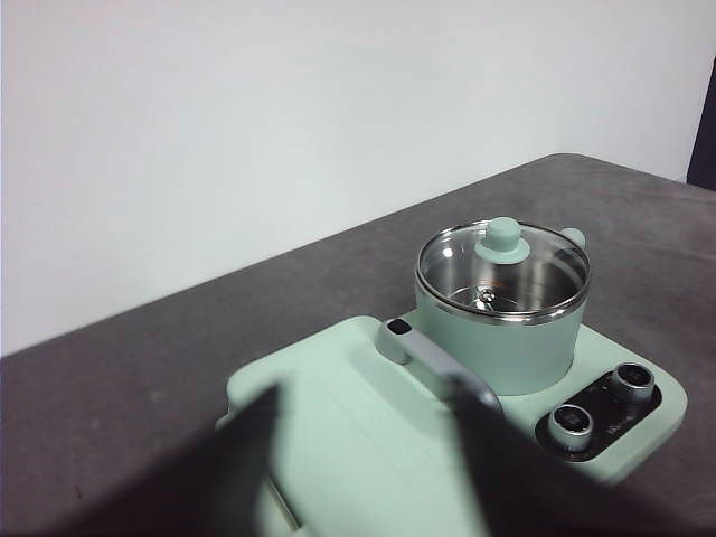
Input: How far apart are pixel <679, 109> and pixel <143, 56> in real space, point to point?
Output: about 133.5 cm
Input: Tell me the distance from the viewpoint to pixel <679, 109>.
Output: about 135.2 cm
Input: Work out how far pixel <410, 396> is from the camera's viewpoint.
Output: about 42.7 cm
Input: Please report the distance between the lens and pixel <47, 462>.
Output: about 50.0 cm
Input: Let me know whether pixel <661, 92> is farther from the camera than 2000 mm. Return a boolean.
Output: false
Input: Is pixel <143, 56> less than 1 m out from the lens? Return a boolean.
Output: true
